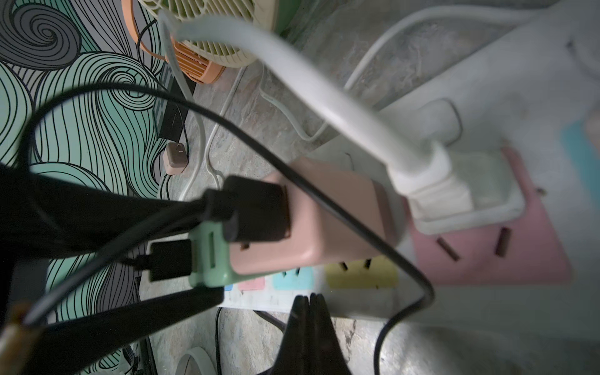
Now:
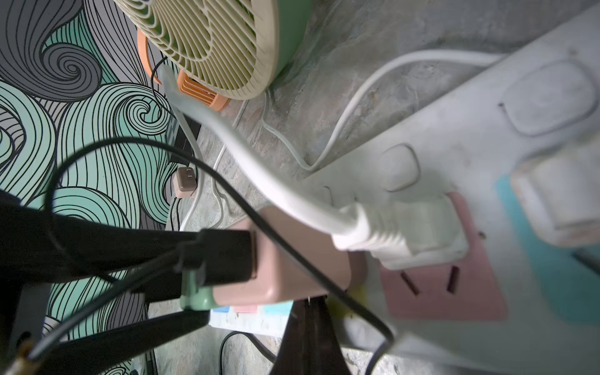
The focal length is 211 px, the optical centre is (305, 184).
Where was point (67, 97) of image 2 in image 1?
[43, 64]
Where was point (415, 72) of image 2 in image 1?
[418, 30]
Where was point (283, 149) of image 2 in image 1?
[281, 117]
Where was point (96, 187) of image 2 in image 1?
[79, 163]
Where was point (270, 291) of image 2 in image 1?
moved
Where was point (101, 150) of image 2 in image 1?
[84, 124]
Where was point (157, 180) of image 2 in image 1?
[145, 157]
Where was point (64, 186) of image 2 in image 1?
[44, 160]
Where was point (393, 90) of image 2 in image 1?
[396, 50]
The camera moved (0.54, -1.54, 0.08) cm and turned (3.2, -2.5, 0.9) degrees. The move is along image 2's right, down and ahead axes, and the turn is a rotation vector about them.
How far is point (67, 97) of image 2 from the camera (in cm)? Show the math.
Same point in image 1: (43, 64)
Lens distortion: small, but non-square pixels can throw off triangulation
Depth by eye ≈ 46.1 cm
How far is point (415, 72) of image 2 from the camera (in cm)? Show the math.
Same point in image 1: (418, 30)
Lens distortion: small, but non-square pixels can throw off triangulation
Depth by eye ≈ 11.6 cm
